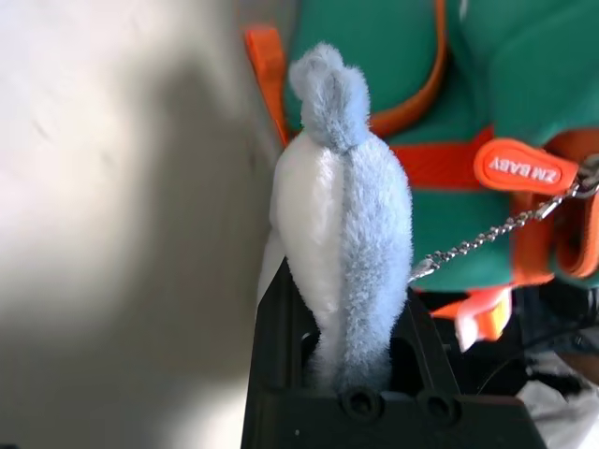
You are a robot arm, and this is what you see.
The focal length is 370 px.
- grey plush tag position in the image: [351, 243]
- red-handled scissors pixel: not in view
